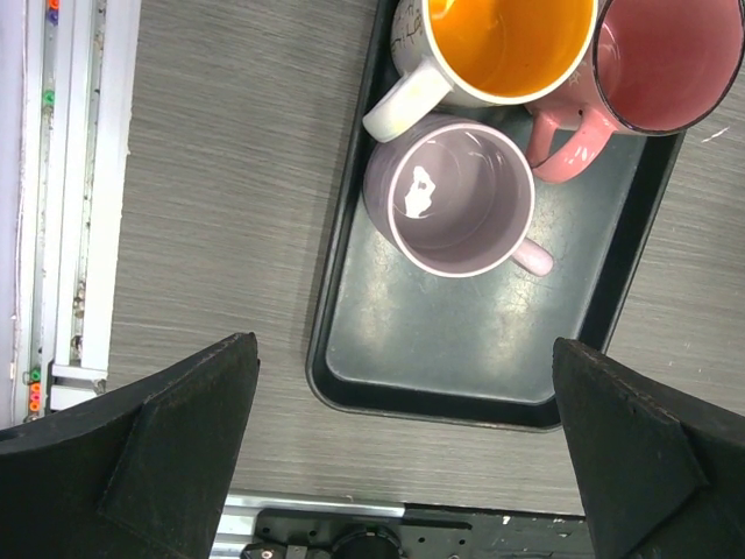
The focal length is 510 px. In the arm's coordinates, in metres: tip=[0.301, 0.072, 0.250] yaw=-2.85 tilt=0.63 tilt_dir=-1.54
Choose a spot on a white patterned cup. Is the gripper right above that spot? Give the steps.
White patterned cup: at (502, 48)
Going straight down, the gripper lands at: (351, 225)
Gap right in the image ~ 0.106 m
Gap up in the image ~ 0.122 m
Image right, in the arm's axes = (cos(yaw), sin(yaw)) = (cos(-2.85), sin(-2.85)) = (-0.958, -0.287)
Image up, in the arm's axes = (-sin(yaw), cos(yaw)) = (0.287, -0.958)
Move = gap right * image right + gap up * image up = 0.106 * (-0.958, -0.287) + 0.122 * (0.287, -0.958) = (-0.067, -0.147) m
Target = tip + move = (0.301, 0.072) + (-0.067, -0.147) = (0.234, -0.075) m
Length of the move = sqrt((-0.067)**2 + (-0.147)**2) = 0.162 m
Lined up (within 0.02 m)? 0.162 >= 0.02, so no
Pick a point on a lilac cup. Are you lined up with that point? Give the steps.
Lilac cup: at (447, 198)
Going straight down, the gripper lands at: (351, 225)
Gap right in the image ~ 0.073 m
Gap up in the image ~ 0.018 m
Image right, in the arm's axes = (cos(yaw), sin(yaw)) = (cos(-2.85), sin(-2.85)) = (-0.958, -0.287)
Image up, in the arm's axes = (-sin(yaw), cos(yaw)) = (0.287, -0.958)
Move = gap right * image right + gap up * image up = 0.073 * (-0.958, -0.287) + 0.018 * (0.287, -0.958) = (-0.065, -0.038) m
Target = tip + move = (0.301, 0.072) + (-0.065, -0.038) = (0.236, 0.034) m
Length of the move = sqrt((-0.065)**2 + (-0.038)**2) = 0.075 m
Lined up (within 0.02 m)? 0.075 >= 0.02, so no
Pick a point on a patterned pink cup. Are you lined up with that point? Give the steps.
Patterned pink cup: at (664, 59)
Going straight down, the gripper lands at: (351, 225)
Gap right in the image ~ 0.193 m
Gap up in the image ~ 0.109 m
Image right, in the arm's axes = (cos(yaw), sin(yaw)) = (cos(-2.85), sin(-2.85)) = (-0.958, -0.287)
Image up, in the arm's axes = (-sin(yaw), cos(yaw)) = (0.287, -0.958)
Move = gap right * image right + gap up * image up = 0.193 * (-0.958, -0.287) + 0.109 * (0.287, -0.958) = (-0.154, -0.160) m
Target = tip + move = (0.301, 0.072) + (-0.154, -0.160) = (0.147, -0.088) m
Length of the move = sqrt((-0.154)**2 + (-0.160)**2) = 0.222 m
Lined up (within 0.02 m)? 0.222 >= 0.02, so no
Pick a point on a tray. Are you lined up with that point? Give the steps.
Tray: at (479, 351)
Going straight down, the gripper lands at: (351, 225)
Gap right in the image ~ 0.105 m
Gap up in the image ~ -0.111 m
Image right, in the arm's axes = (cos(yaw), sin(yaw)) = (cos(-2.85), sin(-2.85)) = (-0.958, -0.287)
Image up, in the arm's axes = (-sin(yaw), cos(yaw)) = (0.287, -0.958)
Move = gap right * image right + gap up * image up = 0.105 * (-0.958, -0.287) + (-0.111) * (0.287, -0.958) = (-0.132, 0.076) m
Target = tip + move = (0.301, 0.072) + (-0.132, 0.076) = (0.169, 0.148) m
Length of the move = sqrt((-0.132)**2 + 0.076**2) = 0.152 m
Lined up (within 0.02 m)? 0.152 >= 0.02, so no
